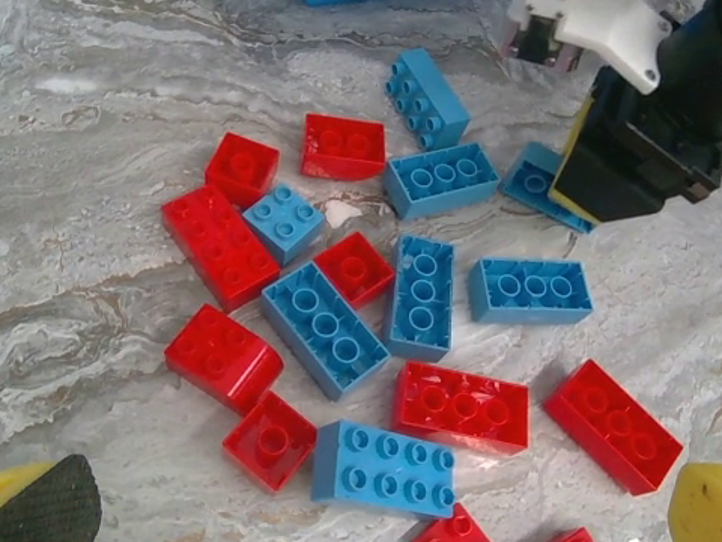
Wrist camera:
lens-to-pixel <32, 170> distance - 0.320 m
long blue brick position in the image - <385, 467>
